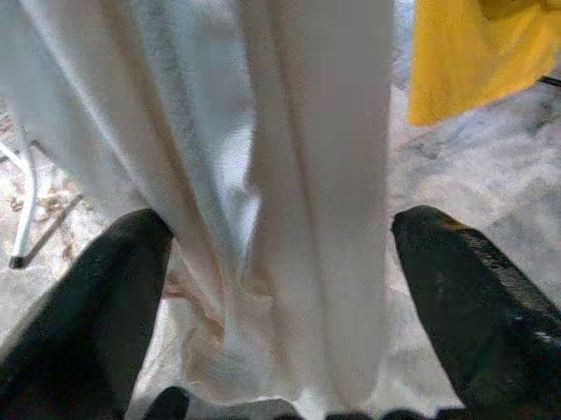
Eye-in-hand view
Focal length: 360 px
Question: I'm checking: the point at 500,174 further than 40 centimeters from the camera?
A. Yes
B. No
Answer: A

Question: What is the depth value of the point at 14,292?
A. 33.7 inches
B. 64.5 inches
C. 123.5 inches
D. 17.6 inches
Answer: A

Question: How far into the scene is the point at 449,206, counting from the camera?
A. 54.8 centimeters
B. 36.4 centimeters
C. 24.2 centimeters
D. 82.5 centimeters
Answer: D

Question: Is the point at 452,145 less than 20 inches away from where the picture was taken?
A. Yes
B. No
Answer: B

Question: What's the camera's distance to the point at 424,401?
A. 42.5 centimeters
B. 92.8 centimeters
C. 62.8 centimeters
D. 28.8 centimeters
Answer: C

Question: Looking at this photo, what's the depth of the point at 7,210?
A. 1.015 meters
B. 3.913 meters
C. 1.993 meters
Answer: A

